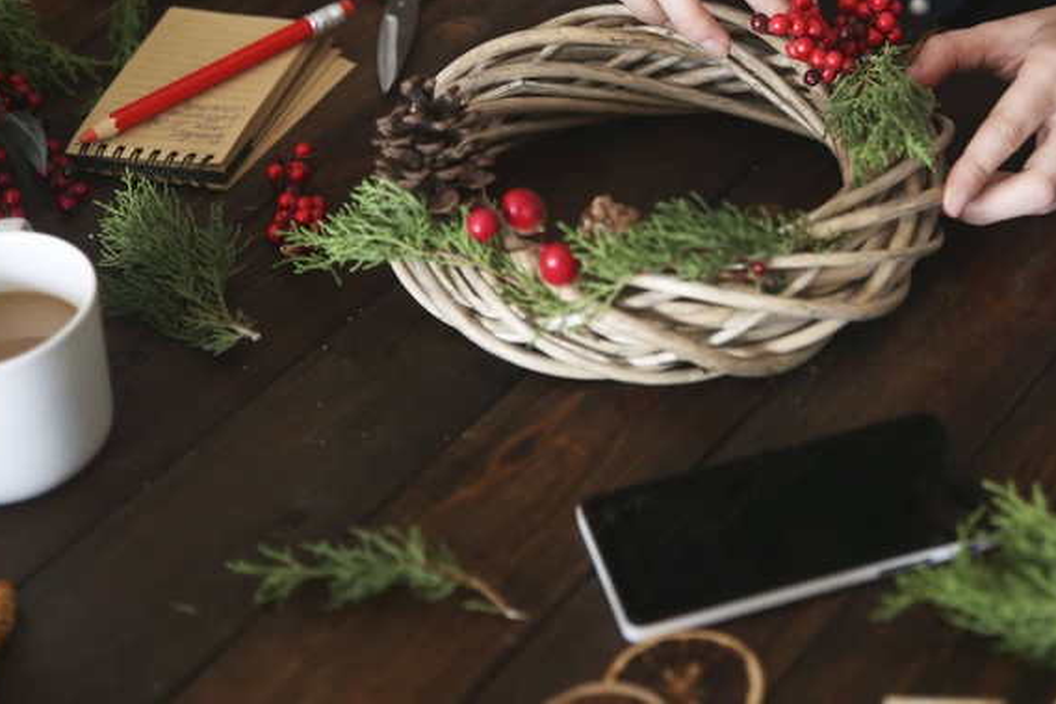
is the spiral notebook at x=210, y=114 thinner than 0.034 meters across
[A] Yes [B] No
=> [B]
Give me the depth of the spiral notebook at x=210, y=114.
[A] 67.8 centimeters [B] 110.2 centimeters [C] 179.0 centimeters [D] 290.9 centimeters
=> [B]
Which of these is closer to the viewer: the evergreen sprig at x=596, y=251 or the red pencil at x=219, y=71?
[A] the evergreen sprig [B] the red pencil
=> [A]
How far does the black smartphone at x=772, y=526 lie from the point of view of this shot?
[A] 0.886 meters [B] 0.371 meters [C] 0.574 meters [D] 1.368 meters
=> [A]
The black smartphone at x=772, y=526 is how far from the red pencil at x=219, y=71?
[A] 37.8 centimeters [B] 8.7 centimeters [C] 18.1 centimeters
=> [A]
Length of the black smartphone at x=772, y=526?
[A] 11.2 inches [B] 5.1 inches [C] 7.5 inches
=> [B]
